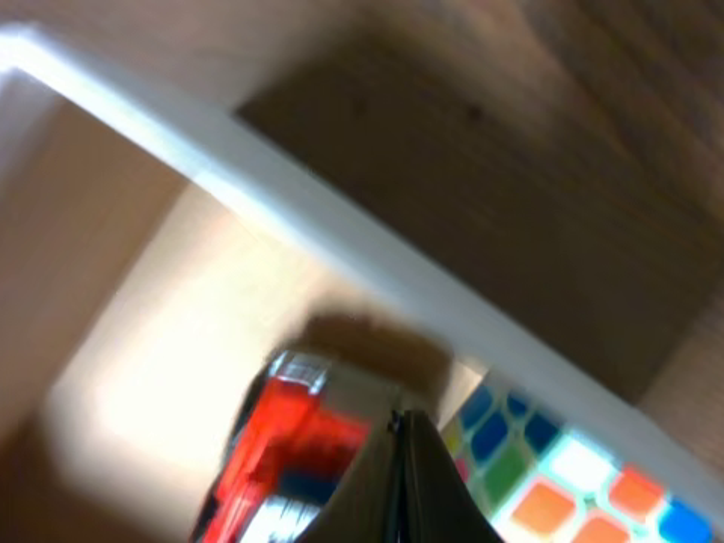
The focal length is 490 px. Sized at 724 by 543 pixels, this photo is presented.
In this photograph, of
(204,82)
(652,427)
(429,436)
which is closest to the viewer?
(429,436)

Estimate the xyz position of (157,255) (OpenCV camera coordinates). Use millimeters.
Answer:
(-69, -5, 171)

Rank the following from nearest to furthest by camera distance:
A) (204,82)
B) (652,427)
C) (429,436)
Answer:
(429,436)
(204,82)
(652,427)

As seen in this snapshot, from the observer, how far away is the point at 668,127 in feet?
0.54

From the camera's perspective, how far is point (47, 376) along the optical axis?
0.18 m

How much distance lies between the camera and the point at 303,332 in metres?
0.18

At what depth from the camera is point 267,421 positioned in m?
0.14

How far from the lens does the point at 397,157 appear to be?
16.5 centimetres

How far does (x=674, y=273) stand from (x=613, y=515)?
97 millimetres

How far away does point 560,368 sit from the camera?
0.18 m

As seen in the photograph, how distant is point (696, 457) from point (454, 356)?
0.11 metres

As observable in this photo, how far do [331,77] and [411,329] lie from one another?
9.0 cm

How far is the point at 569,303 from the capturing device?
0.575 ft

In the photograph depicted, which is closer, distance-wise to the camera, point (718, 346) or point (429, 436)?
point (429, 436)

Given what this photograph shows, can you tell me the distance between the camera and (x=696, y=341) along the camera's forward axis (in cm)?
17.9

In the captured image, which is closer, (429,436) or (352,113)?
(429,436)

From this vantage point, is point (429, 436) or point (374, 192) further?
point (374, 192)

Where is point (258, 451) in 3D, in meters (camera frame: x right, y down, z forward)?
(-0.028, 0.049, 0.136)

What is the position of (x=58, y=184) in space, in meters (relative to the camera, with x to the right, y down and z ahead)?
(-0.098, -0.028, 0.166)

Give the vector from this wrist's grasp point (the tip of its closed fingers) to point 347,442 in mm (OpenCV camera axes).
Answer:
(-11, 13, 42)

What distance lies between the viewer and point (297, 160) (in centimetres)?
16.5

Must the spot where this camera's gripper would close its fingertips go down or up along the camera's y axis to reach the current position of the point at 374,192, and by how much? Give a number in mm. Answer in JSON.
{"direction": "up", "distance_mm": 61}

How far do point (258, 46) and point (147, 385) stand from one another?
0.12m

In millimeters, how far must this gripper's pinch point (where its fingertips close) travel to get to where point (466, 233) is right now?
94

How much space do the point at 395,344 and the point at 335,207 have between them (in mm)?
54

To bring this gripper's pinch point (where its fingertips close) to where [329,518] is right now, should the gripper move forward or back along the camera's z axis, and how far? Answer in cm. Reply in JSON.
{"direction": "back", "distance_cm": 3.4}

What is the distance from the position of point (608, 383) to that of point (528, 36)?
130mm
